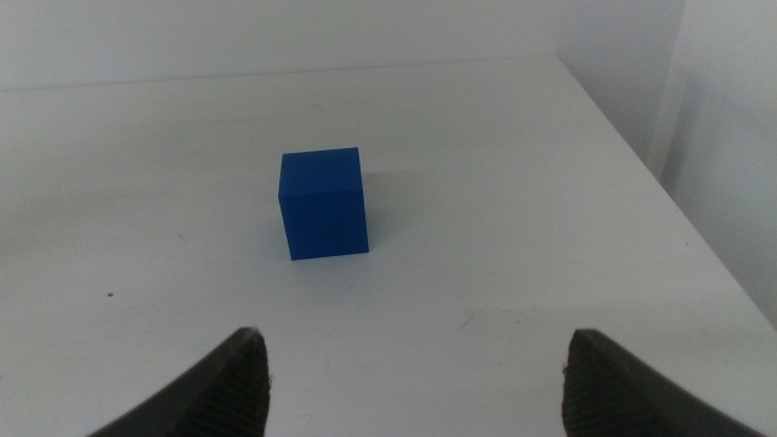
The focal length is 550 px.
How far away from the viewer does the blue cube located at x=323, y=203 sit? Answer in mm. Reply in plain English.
From the lens, the blue cube located at x=323, y=203 is about 330 mm away.
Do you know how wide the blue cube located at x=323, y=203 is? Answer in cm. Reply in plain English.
The width of the blue cube located at x=323, y=203 is 5.0 cm.
